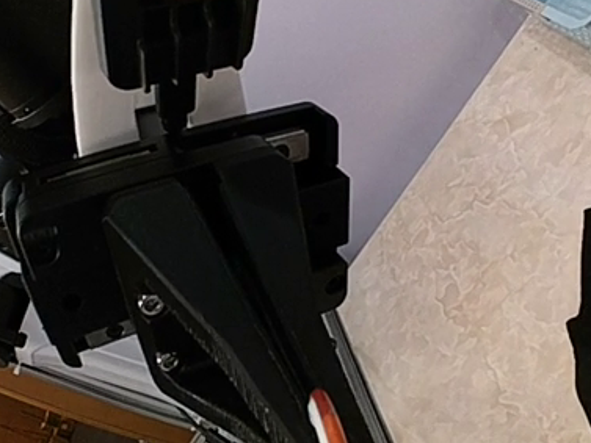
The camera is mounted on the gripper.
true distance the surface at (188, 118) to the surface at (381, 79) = 50.9 cm
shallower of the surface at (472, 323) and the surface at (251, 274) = the surface at (251, 274)
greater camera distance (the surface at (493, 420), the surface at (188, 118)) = the surface at (493, 420)
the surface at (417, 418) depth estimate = 45.5 cm
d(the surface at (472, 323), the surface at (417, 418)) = 10.1 cm
